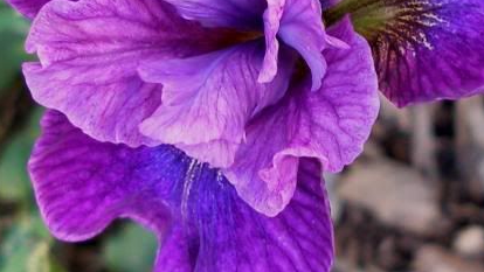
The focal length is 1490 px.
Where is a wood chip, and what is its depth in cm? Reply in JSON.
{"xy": [394, 195], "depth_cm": 38.9}
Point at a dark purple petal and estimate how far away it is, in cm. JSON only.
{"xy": [193, 231], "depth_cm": 26.2}
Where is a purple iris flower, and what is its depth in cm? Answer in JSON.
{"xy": [257, 37], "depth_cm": 26.5}
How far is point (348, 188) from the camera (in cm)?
39.3
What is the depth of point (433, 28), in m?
0.254
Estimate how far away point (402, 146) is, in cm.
39.5
